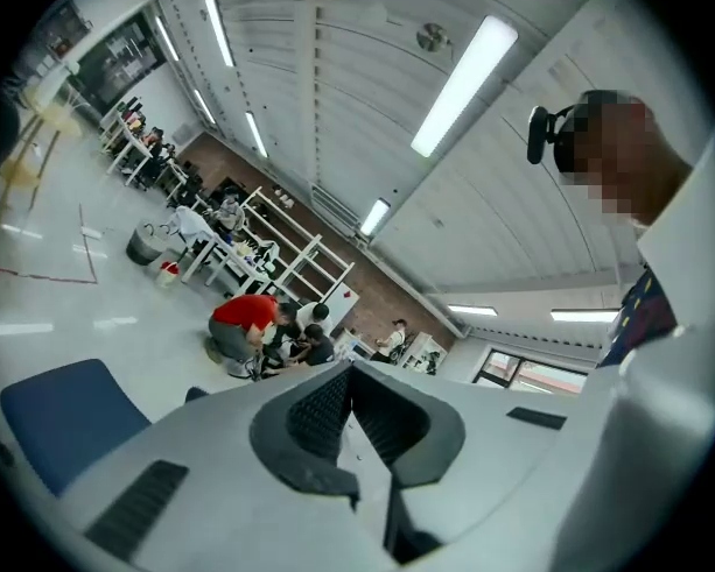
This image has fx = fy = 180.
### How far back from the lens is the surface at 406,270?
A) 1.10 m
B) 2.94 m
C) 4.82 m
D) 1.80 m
C

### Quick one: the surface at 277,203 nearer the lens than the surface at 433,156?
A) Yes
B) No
B

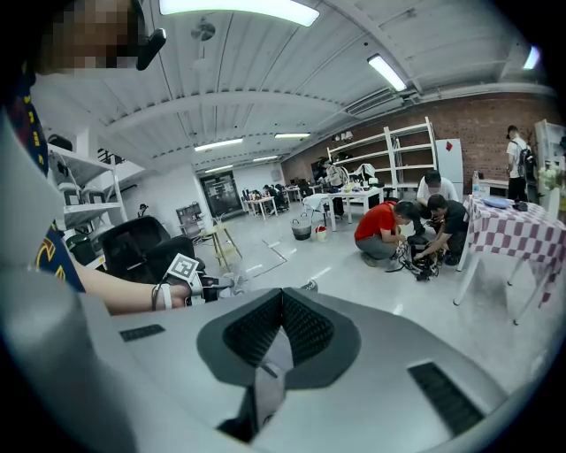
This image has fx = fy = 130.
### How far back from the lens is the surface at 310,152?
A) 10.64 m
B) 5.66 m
B

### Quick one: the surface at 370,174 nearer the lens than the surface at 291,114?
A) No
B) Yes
B

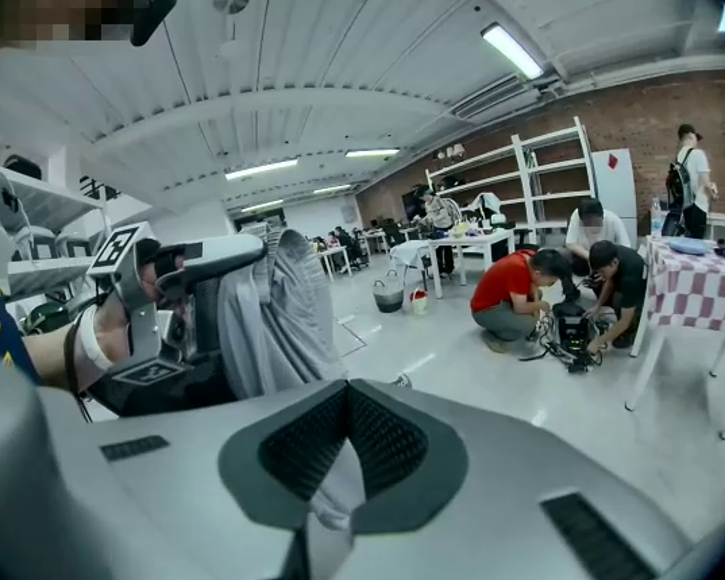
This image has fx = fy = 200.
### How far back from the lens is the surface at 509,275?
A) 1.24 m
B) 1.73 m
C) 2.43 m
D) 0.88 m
A

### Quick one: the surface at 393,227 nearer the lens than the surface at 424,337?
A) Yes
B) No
B

